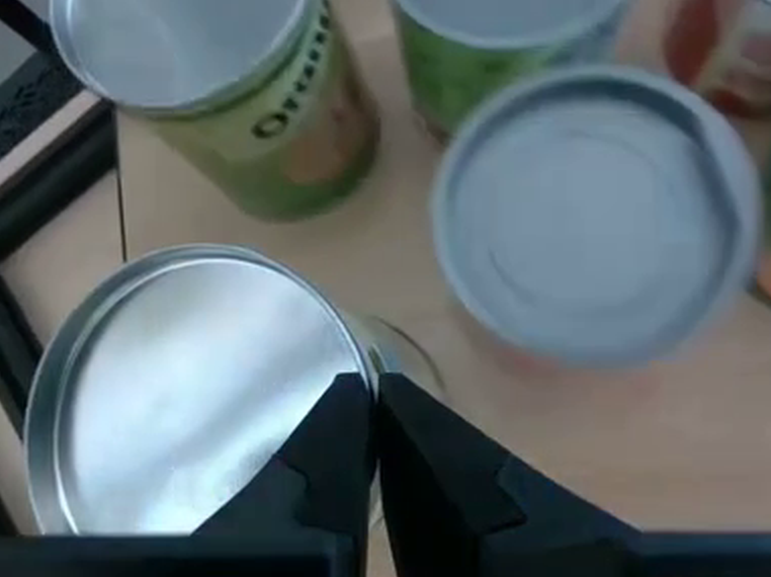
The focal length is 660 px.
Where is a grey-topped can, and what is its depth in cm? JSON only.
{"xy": [587, 213], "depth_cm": 14.7}
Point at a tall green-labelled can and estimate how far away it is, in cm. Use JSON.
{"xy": [213, 41], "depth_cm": 15.6}
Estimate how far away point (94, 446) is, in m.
0.129
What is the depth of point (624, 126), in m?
0.148
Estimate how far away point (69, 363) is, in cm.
13.2
